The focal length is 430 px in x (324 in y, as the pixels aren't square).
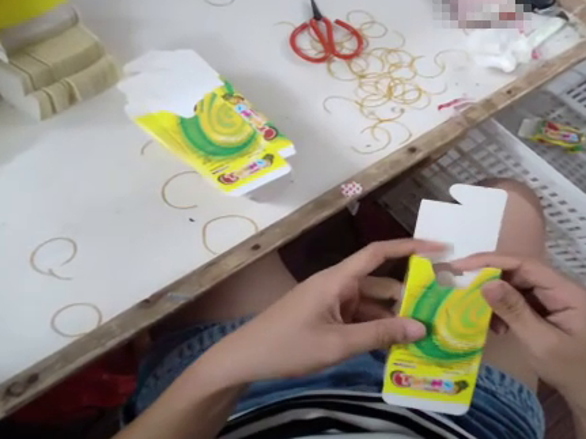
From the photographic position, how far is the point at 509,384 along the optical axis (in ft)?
1.336

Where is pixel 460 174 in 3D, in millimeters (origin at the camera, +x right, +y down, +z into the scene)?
(258, -91, 637)

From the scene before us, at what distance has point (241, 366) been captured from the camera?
26.7 cm

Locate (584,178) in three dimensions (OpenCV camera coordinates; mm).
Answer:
(551, -101, 767)

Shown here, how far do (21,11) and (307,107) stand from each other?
0.271 metres

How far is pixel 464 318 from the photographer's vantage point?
0.278 metres

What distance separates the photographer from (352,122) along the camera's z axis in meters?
0.416

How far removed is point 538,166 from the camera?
0.473 meters

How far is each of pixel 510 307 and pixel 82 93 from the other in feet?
1.370

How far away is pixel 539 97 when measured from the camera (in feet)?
2.697

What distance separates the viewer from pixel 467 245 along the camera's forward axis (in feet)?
0.944

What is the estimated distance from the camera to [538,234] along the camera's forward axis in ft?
1.533

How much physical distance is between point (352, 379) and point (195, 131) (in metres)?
0.308

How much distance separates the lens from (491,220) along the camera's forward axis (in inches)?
11.13

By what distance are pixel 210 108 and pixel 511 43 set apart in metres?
0.347

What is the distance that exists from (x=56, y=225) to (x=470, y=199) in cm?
33.8

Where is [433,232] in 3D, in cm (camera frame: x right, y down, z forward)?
(9.5, 1.1, 29.0)

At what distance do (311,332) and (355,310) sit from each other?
0.050 m
